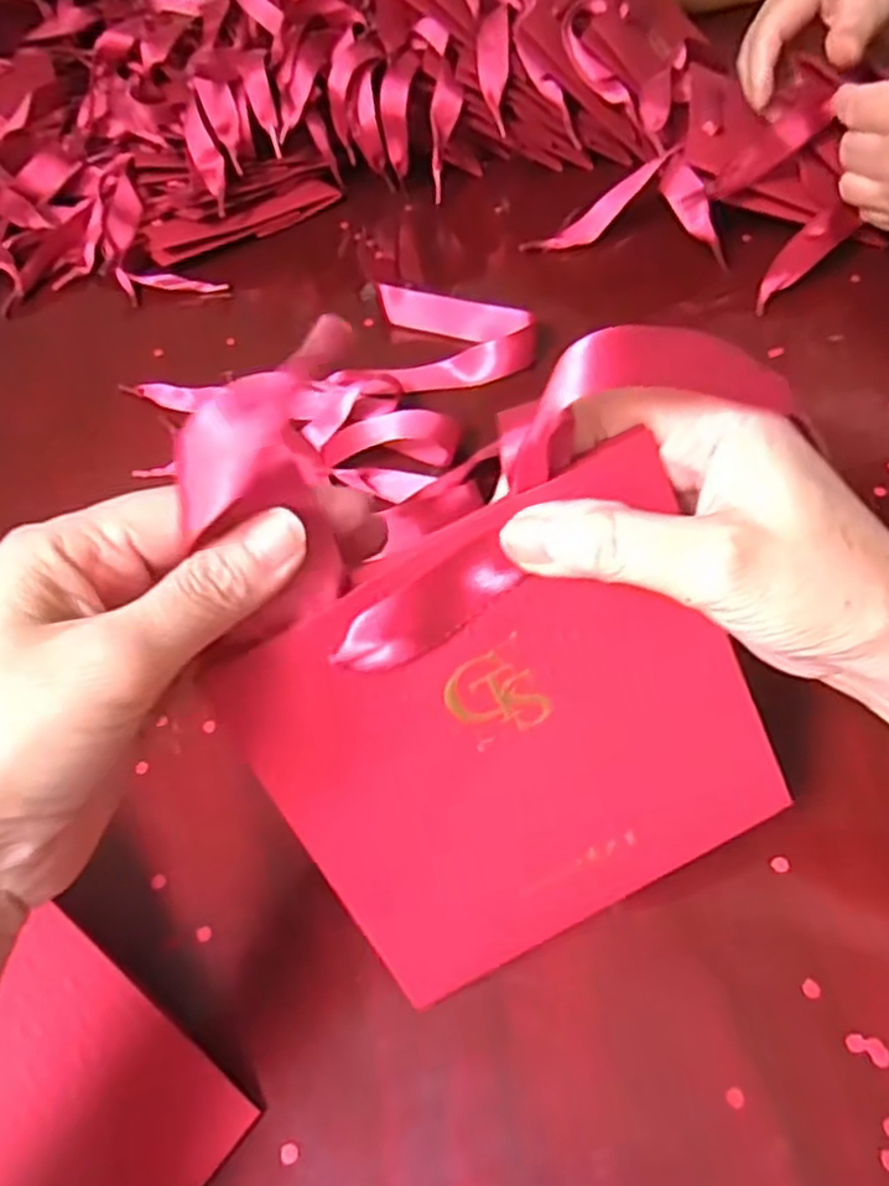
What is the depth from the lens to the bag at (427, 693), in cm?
23.8
